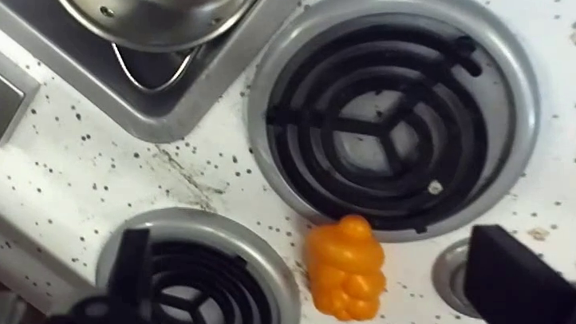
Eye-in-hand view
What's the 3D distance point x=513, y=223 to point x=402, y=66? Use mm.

roughly 102 millimeters

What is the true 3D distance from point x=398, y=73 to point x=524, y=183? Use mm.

roughly 85 millimeters

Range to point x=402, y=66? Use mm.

roughly 278 millimeters

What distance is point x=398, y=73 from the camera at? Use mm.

roughly 281 millimeters

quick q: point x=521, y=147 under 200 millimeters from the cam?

no

